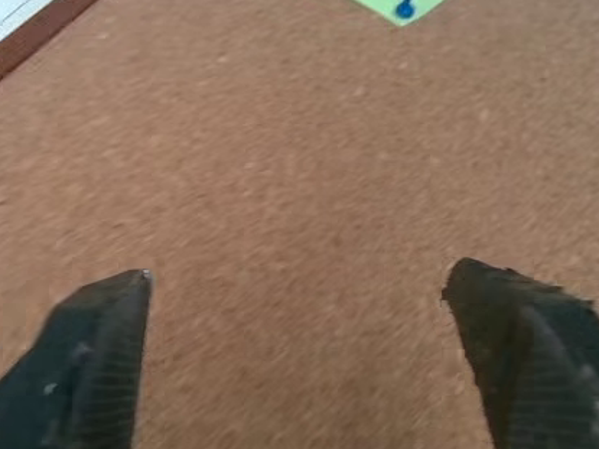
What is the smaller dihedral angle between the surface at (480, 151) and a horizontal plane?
0 degrees
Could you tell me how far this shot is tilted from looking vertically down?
37 degrees
